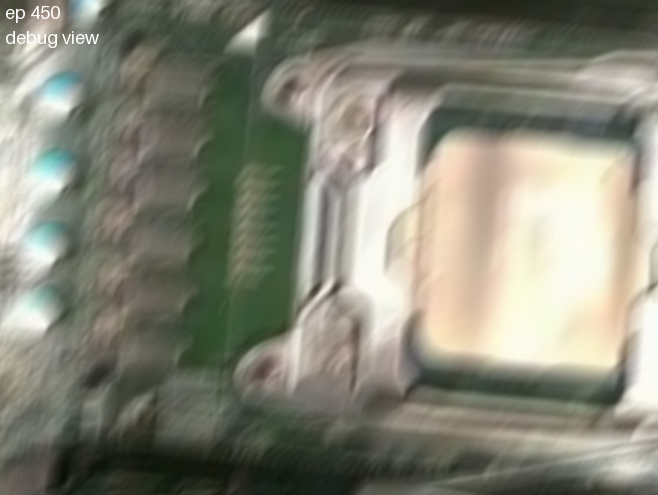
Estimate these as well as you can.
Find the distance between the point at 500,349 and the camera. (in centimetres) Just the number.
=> 19.1
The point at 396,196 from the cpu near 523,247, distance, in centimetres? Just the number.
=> 2.6
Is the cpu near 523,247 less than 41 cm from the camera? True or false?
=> True.
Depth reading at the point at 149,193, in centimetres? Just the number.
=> 18.5
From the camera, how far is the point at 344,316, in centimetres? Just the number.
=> 19.2
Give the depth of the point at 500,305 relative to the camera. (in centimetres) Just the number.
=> 19.0
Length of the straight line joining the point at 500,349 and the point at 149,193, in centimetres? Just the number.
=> 7.3
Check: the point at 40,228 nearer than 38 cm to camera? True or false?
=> True.
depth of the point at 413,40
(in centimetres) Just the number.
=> 19.3
